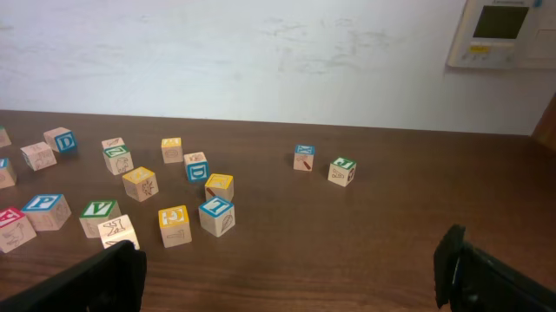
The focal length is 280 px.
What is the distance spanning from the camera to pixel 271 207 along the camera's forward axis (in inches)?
14.99

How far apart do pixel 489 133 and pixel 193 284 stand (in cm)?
70.2

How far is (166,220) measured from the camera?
0.307 metres

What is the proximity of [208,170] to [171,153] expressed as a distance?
0.225 ft

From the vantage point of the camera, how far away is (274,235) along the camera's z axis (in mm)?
337

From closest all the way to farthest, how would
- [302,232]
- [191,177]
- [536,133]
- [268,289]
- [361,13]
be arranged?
[268,289], [302,232], [191,177], [361,13], [536,133]

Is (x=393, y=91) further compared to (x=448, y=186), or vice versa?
(x=393, y=91)

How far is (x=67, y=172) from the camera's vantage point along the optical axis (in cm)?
43.3

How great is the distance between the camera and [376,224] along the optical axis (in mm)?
360

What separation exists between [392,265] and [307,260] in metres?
0.092

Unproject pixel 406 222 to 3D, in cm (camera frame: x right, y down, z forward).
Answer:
(17.1, 8.8, 36.7)

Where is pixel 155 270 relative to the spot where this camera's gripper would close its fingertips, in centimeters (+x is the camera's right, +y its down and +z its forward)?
(-12.2, 8.4, 19.2)

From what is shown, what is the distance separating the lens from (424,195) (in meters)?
0.421

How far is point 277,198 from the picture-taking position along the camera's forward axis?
0.399m

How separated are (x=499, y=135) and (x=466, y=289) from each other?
0.722 metres

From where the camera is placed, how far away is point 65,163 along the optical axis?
0.456 m

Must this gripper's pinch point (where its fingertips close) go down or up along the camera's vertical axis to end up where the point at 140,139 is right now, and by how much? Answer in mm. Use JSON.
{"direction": "up", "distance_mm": 65}

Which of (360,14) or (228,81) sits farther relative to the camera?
(228,81)

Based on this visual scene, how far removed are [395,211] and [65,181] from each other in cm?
47.8

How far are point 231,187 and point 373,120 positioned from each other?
0.397 meters

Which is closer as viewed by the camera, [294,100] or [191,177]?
[191,177]

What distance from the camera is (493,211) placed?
1.290 ft

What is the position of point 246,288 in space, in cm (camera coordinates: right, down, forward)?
(-2.9, 13.0, 27.4)

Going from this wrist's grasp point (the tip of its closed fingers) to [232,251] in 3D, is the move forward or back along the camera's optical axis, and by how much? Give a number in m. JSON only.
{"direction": "forward", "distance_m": 0.217}

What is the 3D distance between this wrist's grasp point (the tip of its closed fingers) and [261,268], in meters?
0.218

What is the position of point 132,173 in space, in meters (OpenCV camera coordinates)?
(-0.193, 0.026, 0.379)

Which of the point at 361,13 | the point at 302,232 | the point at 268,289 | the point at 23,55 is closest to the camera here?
the point at 268,289
